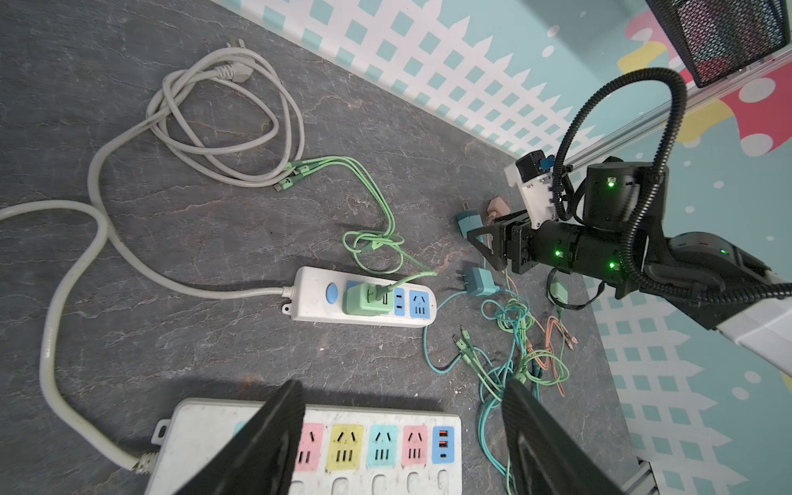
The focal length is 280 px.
Please indicate whether the robot's gripper is to the left or right of the plug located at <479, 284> in the image.
=> left
Determine whether the plug is down or up from the large power strip located at <367, 451> in the image.
=> up
The large power strip located at <367, 451> stays where it is. Does the small power strip located at <320, 286> need to move up or down in the image to get there?
=> down
Keeping the small power strip located at <320, 286> where it is, which way must the plug be moved to reach it, right or left?
=> left
Would translating the gripper in the image's +x direction increase its horizontal distance from the large power strip located at <367, 451>?
=> yep
The plug is the goal; which way does the large power strip located at <367, 451> move relative to the camera: farther or closer?
=> farther
